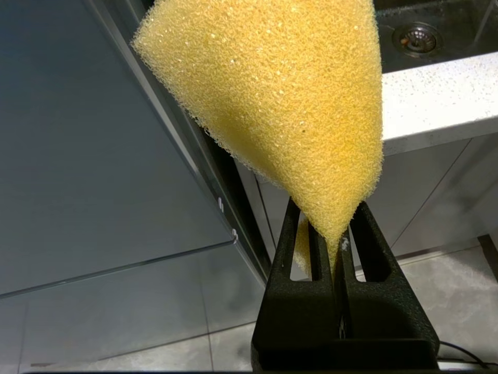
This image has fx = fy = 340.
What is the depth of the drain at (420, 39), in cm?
77.9
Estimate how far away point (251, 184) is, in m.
0.435
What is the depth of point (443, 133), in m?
0.409
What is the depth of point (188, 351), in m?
1.065
